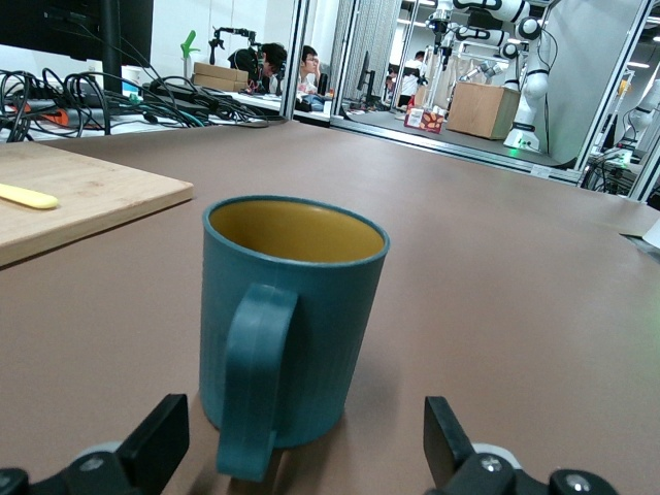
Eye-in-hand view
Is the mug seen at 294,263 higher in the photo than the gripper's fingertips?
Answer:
yes
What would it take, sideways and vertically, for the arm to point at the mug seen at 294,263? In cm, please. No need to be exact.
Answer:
0 cm to the left and 6 cm up
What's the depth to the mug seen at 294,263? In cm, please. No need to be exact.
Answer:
14 cm
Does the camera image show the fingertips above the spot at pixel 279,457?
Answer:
yes
